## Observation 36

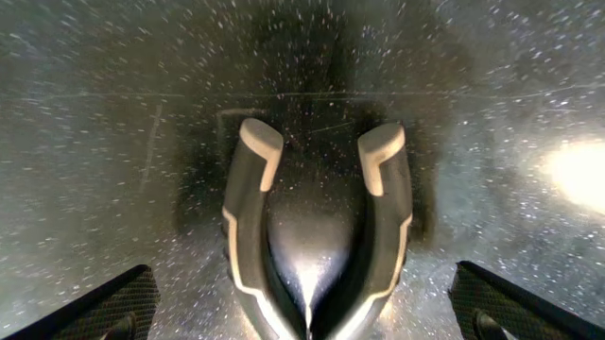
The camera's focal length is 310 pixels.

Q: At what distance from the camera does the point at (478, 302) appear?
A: 7.9 cm.
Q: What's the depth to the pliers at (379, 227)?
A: 8.8 cm.
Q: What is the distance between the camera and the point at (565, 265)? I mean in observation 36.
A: 11.7 cm.
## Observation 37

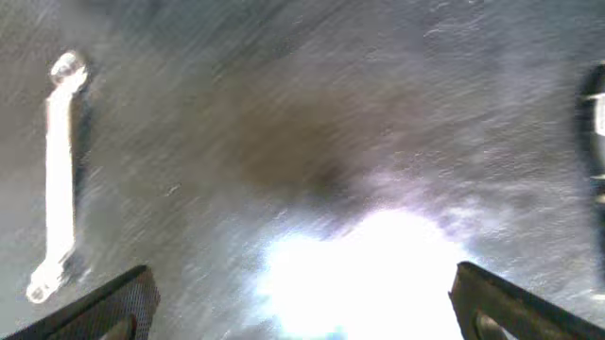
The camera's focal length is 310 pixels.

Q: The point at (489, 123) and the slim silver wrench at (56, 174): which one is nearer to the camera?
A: The point at (489, 123).
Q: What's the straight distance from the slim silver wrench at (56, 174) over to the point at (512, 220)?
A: 36.5 cm.
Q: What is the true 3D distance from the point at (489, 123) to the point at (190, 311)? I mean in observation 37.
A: 27.5 cm.
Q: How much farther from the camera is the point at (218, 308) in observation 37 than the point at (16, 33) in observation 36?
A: 16.3 cm.
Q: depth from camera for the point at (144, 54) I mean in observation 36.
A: 8.5 cm.
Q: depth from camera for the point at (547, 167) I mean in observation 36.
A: 10.0 cm.
